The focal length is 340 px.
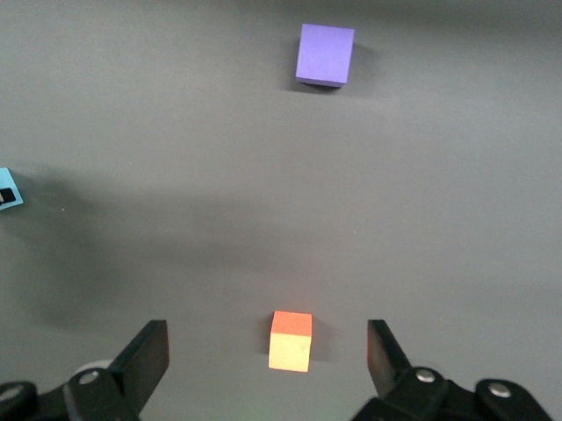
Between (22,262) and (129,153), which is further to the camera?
(22,262)

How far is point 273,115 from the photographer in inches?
18.98

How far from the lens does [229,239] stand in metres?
0.534

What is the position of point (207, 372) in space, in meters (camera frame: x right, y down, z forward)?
(-0.134, 0.286, 0.601)

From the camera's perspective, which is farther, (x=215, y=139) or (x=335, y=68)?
(x=215, y=139)

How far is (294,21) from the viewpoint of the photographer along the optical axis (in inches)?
17.69

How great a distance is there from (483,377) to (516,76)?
471mm

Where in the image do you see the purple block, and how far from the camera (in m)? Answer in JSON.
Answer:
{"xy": [324, 54], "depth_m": 0.400}

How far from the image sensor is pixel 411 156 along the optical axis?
1.578 ft

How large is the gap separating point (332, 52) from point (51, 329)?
2.142 feet

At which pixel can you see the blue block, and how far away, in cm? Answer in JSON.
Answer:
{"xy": [8, 183], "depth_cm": 52.9}

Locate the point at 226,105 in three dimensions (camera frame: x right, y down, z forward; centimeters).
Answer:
(-8.0, -15.1, 48.3)

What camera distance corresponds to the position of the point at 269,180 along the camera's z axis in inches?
19.91

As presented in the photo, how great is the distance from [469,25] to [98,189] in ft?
1.894

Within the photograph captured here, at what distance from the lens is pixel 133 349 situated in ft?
0.411

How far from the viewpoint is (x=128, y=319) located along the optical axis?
1.922ft

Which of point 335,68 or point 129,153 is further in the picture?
point 129,153

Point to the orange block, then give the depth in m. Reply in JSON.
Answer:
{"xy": [291, 340], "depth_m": 0.501}

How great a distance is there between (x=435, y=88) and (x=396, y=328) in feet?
1.216

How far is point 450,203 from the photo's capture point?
1.619 ft
